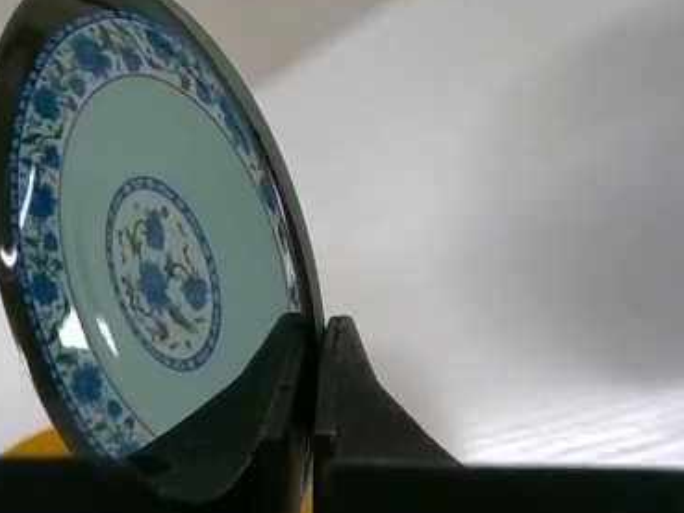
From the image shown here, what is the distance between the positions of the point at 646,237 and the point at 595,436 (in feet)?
0.31

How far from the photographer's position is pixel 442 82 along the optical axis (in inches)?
15.91

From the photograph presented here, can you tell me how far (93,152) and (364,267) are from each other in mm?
260

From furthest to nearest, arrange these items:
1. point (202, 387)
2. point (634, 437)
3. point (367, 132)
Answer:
point (367, 132) > point (634, 437) > point (202, 387)

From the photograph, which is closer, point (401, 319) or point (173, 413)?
point (173, 413)

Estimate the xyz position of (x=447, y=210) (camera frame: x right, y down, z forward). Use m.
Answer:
(0.057, -0.025, 0.395)

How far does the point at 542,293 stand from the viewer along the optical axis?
1.171ft

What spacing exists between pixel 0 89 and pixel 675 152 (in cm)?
27.5

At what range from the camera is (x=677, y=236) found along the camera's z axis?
1.048ft

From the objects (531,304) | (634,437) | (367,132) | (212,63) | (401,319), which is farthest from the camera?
(367,132)

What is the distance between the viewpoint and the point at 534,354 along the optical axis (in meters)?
0.36

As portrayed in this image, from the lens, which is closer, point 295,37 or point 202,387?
point 202,387

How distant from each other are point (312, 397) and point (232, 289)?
65 mm

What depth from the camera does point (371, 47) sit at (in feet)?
1.44

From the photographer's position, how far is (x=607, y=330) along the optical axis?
0.34 m

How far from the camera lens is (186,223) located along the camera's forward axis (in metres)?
0.17

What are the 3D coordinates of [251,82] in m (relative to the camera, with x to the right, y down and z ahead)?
(-0.060, -0.115, 0.477)

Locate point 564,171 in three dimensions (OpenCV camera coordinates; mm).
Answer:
(109, -42, 355)

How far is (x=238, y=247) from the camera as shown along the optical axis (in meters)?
0.17

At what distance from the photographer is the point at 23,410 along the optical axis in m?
0.65

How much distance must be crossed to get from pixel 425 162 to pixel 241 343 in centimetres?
25.7

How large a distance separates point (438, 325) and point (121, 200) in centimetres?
24.2

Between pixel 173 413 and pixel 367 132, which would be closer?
pixel 173 413
